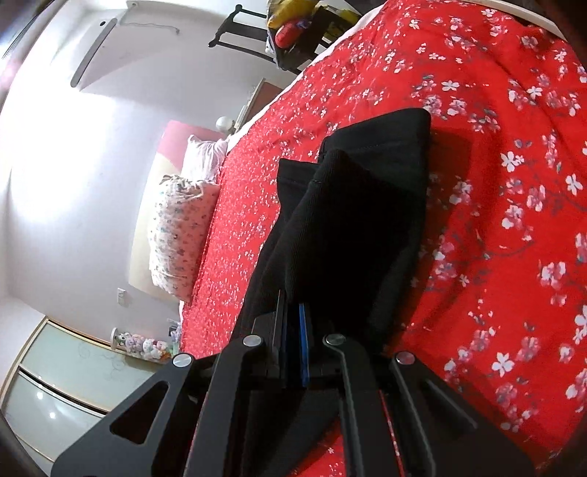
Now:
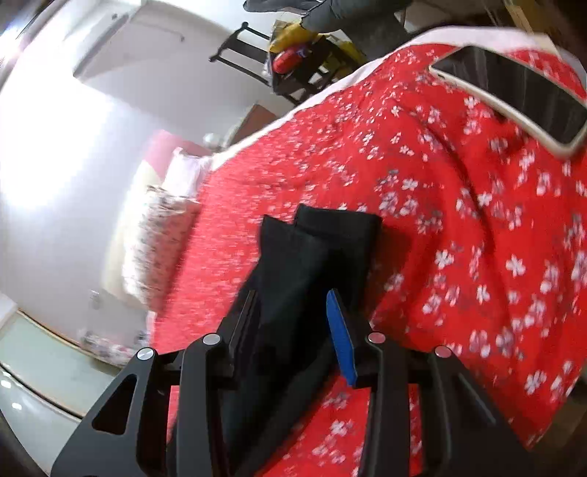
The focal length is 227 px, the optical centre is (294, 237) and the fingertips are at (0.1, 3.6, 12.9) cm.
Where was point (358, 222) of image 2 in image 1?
[407, 115]
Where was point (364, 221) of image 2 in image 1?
[415, 113]
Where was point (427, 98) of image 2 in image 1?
[444, 12]
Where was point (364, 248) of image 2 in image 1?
[420, 147]
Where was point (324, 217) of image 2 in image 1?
[357, 133]
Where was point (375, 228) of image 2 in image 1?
[427, 123]
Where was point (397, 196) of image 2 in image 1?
[439, 98]
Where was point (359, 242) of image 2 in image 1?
[414, 139]
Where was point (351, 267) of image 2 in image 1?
[405, 179]
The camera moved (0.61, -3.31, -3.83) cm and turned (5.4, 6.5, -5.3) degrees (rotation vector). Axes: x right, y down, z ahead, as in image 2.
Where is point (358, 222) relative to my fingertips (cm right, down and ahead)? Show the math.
Same point in image 1: (407, 115)
Lens distortion: too large to triangulate
Depth ≈ 14.8 cm
Right of the camera = (x - centre x) · depth / focal length = (358 - 294) · 14.8 / 227 = 4.2 cm
Down from the camera = (y - centre y) · depth / focal length = (222 - 237) · 14.8 / 227 = -1.0 cm
From the fingertips = (right, down, depth) - fingertips = (4.2, -1.0, 14.8) - (0.1, 3.6, 12.9) = (4.1, -4.6, 1.9) cm
Would closing now pinch that exact spot? no
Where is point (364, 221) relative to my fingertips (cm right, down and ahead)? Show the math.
Same point in image 1: (415, 113)
Lens distortion: too large to triangulate
Depth ≈ 14.5 cm
Right of the camera ≈ 4.7 cm
Down from the camera ≈ -1.1 cm
From the fingertips = (right, down, depth) - fingertips = (4.7, -1.1, 14.5) - (0.1, 3.6, 12.9) = (4.6, -4.7, 1.6) cm
Would closing now pinch that exact spot? no
